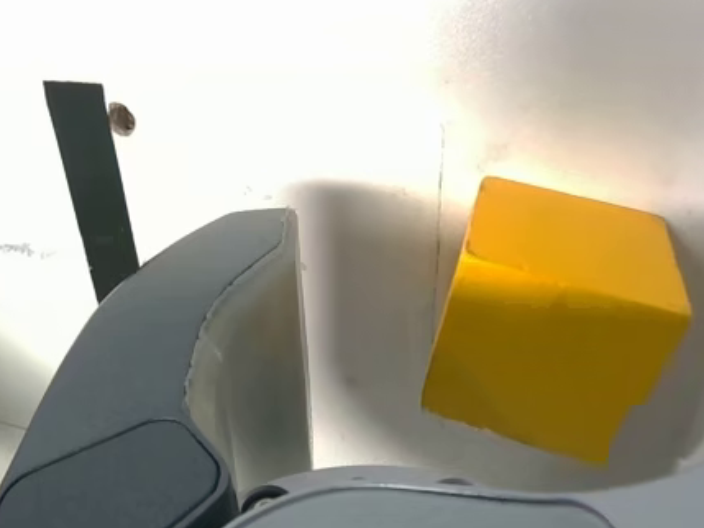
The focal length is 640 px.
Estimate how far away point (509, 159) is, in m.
0.146
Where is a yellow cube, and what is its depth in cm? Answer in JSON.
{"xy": [568, 310], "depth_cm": 11.5}
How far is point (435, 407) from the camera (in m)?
0.137
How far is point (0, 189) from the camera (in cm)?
20.6
